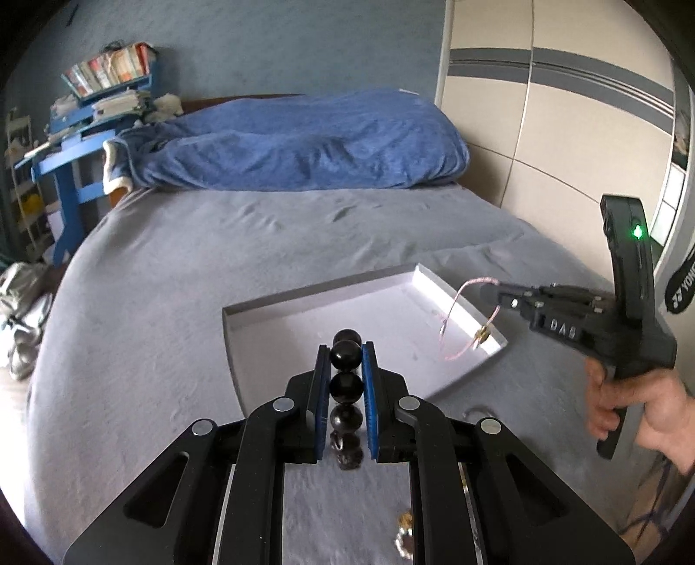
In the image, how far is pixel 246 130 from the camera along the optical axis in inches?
33.66

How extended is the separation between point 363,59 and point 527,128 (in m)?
1.095

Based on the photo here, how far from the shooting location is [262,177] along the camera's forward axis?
31.18 inches

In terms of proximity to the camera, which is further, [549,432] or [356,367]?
[549,432]

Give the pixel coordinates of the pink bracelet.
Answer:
[456,330]

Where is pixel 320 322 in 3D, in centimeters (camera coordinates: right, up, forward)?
(-3.3, -4.3, 33.3)

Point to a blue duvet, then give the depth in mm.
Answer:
[295, 144], 802 mm

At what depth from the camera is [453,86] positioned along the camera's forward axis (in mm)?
1417

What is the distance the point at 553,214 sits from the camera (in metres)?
1.039

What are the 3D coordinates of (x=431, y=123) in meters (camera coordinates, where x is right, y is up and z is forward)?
(0.332, 0.648, 0.875)

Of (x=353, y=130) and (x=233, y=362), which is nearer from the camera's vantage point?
(x=233, y=362)

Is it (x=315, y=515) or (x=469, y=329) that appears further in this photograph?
(x=469, y=329)

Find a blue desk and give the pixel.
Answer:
(64, 157)

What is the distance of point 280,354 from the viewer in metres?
0.287

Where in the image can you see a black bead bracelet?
(345, 387)

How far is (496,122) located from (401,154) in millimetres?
937

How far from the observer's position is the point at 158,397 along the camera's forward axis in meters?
0.213

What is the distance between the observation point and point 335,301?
36.2 cm

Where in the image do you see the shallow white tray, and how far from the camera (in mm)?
(303, 313), 343 mm

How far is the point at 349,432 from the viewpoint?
0.359ft

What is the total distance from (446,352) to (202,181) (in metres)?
0.843

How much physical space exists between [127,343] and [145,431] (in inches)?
5.31
